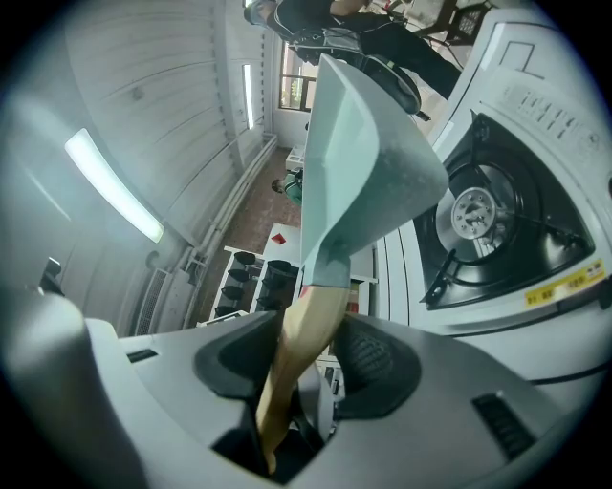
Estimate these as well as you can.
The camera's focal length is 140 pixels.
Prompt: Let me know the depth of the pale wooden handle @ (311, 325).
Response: 0.07 meters

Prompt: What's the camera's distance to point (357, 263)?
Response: 1.81 meters

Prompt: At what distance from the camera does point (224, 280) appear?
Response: 1.45 meters

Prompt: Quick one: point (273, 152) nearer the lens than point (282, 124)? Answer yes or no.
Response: no

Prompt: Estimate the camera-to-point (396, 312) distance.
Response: 0.32 meters

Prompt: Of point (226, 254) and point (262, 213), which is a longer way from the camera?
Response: point (262, 213)

